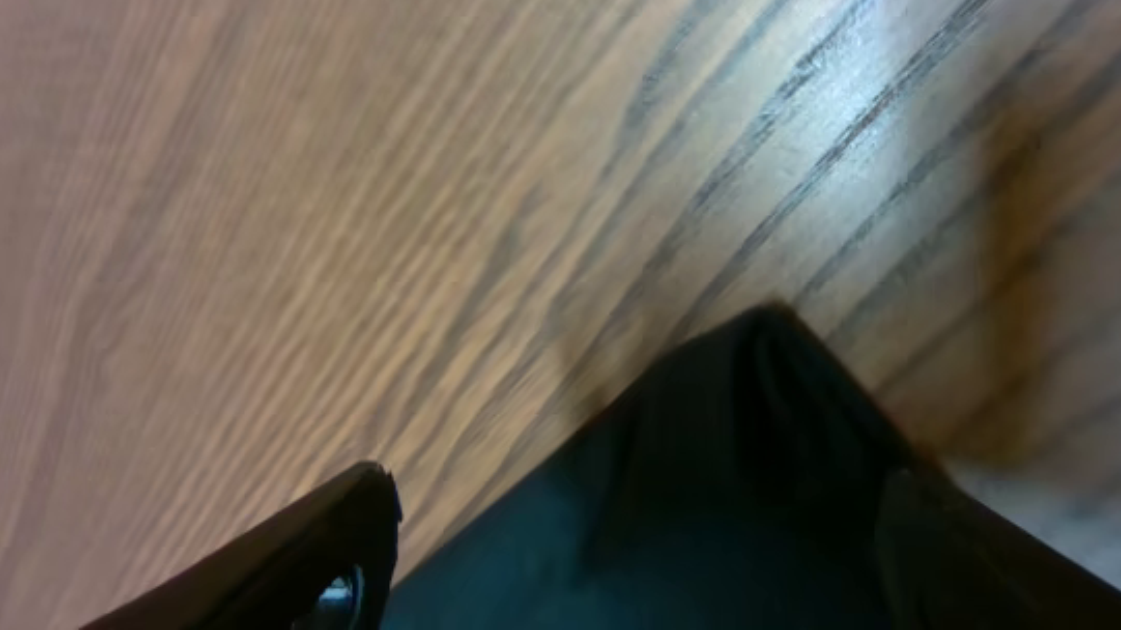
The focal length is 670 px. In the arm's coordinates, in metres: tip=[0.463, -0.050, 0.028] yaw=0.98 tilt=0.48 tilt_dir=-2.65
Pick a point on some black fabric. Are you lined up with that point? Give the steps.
Black fabric: at (691, 523)
Where the gripper would land: (703, 419)
Gap right in the image: about -0.003 m
Gap up in the image: about -0.022 m
Image right, in the arm's axes = (cos(yaw), sin(yaw)) = (cos(0.98), sin(0.98)) = (0.557, 0.830)
Image up, in the arm's axes = (-sin(yaw), cos(yaw)) = (-0.830, 0.557)
Move = gap right * image right + gap up * image up = -0.003 * (0.557, 0.830) + (-0.022) * (-0.830, 0.557) = (0.017, -0.015) m
Target = tip + move = (0.463, -0.050) + (0.017, -0.015) = (0.480, -0.065) m
Length of the move = sqrt(0.017^2 + (-0.015)^2) = 0.023 m
Lined up (within 0.02 m)? 0.023 >= 0.02, so no
